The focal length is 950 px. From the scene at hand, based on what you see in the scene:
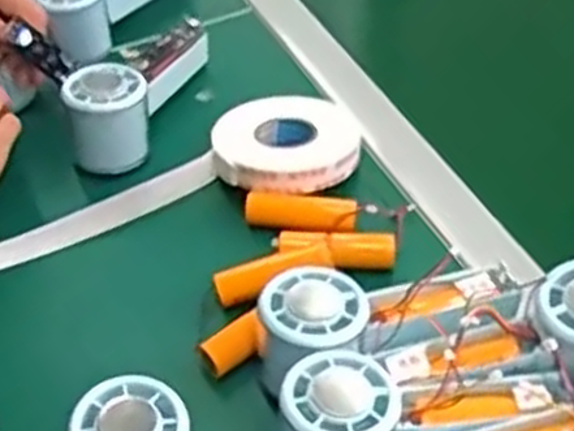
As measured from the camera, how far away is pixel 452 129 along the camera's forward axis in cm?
185.1

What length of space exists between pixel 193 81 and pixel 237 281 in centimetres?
23.4

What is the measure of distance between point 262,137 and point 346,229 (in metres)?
0.12

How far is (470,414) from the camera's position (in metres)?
0.48

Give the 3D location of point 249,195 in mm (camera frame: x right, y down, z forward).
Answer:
(-25, -13, 625)

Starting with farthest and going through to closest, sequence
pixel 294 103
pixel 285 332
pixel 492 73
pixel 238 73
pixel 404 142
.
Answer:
1. pixel 492 73
2. pixel 404 142
3. pixel 238 73
4. pixel 294 103
5. pixel 285 332

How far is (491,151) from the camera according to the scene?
6.005 ft

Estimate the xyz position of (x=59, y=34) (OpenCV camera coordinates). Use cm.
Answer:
(-17.5, -13.9, 72.8)

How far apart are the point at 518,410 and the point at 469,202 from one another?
1.603 feet

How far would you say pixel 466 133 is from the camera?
1.84 m

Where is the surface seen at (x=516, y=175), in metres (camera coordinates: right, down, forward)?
(0.429, -0.074, 1.821)

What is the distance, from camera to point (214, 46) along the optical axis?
78.4cm

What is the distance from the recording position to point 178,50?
0.71m

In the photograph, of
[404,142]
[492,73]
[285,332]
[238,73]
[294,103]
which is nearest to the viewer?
[285,332]

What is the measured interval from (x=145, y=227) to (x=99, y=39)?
0.21 m

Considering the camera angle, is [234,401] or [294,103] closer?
[234,401]

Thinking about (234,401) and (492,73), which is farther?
(492,73)

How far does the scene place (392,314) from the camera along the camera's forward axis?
20.47 inches

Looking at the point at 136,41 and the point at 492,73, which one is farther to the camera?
the point at 492,73

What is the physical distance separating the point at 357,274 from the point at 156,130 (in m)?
0.21

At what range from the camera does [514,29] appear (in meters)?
1.69

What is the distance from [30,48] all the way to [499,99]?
124.6 cm

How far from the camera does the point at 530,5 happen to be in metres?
1.64
